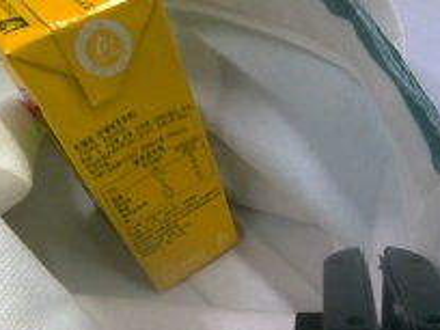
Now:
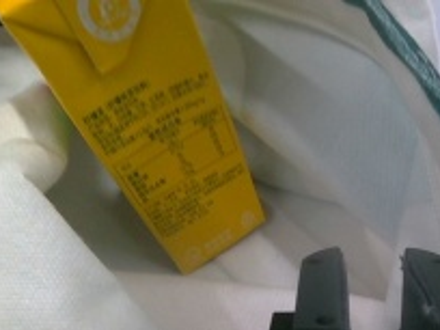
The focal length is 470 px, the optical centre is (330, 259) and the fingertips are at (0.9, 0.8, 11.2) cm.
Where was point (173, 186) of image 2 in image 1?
[154, 208]
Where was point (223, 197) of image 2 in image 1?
[200, 218]
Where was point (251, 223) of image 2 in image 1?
[225, 243]
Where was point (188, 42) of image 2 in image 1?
[174, 76]
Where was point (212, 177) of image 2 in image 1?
[190, 200]
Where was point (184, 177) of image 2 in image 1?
[164, 200]
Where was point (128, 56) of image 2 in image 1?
[118, 89]
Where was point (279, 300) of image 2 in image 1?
[247, 323]
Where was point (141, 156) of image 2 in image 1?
[125, 180]
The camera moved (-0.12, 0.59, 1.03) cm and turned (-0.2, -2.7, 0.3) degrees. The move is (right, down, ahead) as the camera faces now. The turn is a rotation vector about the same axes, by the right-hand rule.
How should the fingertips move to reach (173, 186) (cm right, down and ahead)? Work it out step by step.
Same point in image 1: (154, 208)
Lens distortion: small
With the camera's turn undone = (154, 208) rotated by (0.2, 2.7, -0.3) degrees = (179, 208)
Shift in y = 208 − 186 = 22 px
Pixels from centre = 208 − 259 = -51 px
Depth = (focal length × move down − pixels from centre × move ahead) / shift = (470 × 0.59 − (-51) × 1.03) / 22 = (277.3 − (-52.53)) / 22 = 329.83 / 22 = 15.0 cm
Right of the camera = (x − centre x) × depth / focal length = (173 − 330) × 15.0 / 470 = -5.0 cm
Down from the camera = (y − centre y) × depth / focal length = (186 − 259) × 15.0 / 470 = -2.3 cm
From the fingertips = (right, down, depth) − fingertips = (-5.0, -2.3, 15.0) − (0.9, 0.8, 11.2) = (-5.9, -3.1, 3.8) cm
Between the fingers? no
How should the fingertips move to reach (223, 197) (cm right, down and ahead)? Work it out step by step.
Same point in image 1: (200, 218)
Lens distortion: small
With the camera's turn undone = (200, 218) rotated by (0.2, 2.7, -0.3) degrees = (223, 217)
Shift in y = 217 − 197 = 20 px
Pixels from centre = 217 − 259 = -42 px
Depth = (focal length × move down − pixels from centre × move ahead) / shift = (470 × 0.59 − (-42) × 1.03) / 20 = (277.3 − (-43.26)) / 20 = 320.56 / 20 = 16.0 cm
Right of the camera = (x − centre x) × depth / focal length = (223 − 330) × 16.0 / 470 = -3.6 cm
Down from the camera = (y − centre y) × depth / focal length = (197 − 259) × 16.0 / 470 = -2.1 cm
From the fingertips = (right, down, depth) − fingertips = (-3.6, -2.1, 16.0) − (0.9, 0.8, 11.2) = (-4.5, -2.9, 4.8) cm
Between the fingers? no
